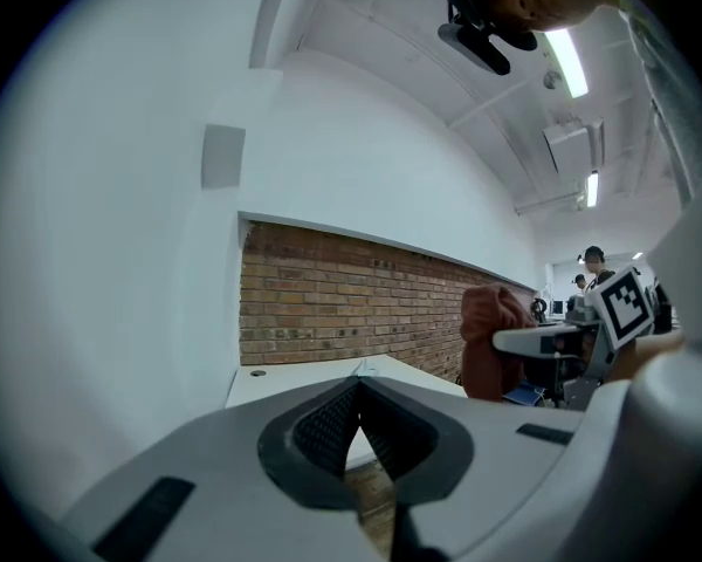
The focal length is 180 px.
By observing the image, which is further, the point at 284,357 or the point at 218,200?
the point at 284,357

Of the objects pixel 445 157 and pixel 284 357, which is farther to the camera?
pixel 445 157

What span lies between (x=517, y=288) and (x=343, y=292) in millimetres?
3149

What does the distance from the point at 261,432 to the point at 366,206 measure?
1.007m

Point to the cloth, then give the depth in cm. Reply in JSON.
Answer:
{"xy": [487, 335], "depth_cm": 18.5}

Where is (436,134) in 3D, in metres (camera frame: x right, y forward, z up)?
(0.884, 1.451, 1.558)

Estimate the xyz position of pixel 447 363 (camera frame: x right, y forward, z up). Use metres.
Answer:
(0.845, 1.342, -0.722)

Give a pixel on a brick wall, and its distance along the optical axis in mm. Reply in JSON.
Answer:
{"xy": [334, 302], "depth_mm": 946}

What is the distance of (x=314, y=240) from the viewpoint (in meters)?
0.935

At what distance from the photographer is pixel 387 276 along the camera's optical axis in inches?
44.45

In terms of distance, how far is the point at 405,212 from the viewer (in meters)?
1.066

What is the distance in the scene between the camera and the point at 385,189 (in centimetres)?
100.9

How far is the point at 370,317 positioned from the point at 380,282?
23.0cm

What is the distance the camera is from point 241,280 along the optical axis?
76.0 cm

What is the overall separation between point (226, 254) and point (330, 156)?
2.401ft

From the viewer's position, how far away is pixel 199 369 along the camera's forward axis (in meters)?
0.468

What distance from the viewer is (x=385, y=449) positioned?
69mm

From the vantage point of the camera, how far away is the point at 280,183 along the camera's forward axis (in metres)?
0.731

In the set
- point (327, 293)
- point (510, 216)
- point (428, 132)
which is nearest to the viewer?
point (327, 293)
